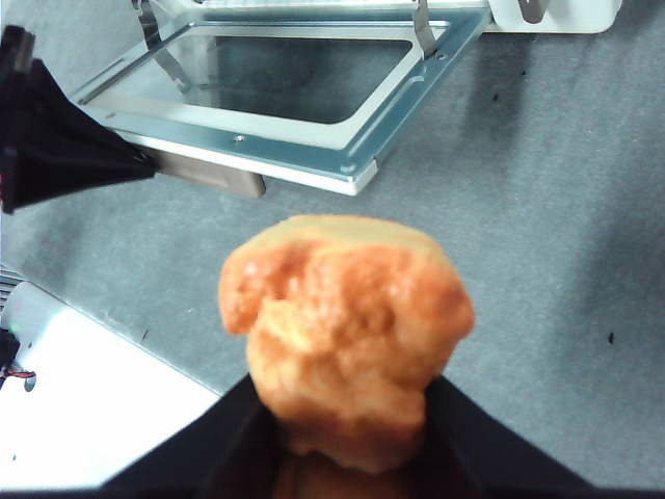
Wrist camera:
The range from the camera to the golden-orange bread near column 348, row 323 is eighty millimetres.
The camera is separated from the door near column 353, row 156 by two hundred thirteen millimetres.
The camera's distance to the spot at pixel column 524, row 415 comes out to two hundred fifty-five millimetres.
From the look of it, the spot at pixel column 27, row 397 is four hundred sixty-four millimetres from the camera.
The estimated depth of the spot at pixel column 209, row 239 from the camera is four hundred two millimetres.
